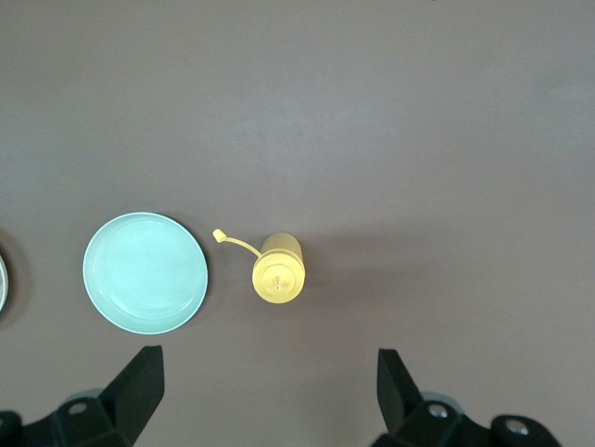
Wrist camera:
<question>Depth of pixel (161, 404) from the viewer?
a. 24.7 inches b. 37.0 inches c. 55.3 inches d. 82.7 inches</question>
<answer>a</answer>
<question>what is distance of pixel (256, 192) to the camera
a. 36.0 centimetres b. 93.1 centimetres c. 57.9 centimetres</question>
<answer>c</answer>
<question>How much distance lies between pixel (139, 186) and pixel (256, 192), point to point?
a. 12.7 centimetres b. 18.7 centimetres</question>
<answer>b</answer>
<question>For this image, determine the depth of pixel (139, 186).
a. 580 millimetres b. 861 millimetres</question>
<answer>a</answer>
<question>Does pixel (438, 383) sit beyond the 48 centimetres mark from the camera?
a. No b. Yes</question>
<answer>b</answer>
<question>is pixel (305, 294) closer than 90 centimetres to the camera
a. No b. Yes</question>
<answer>b</answer>
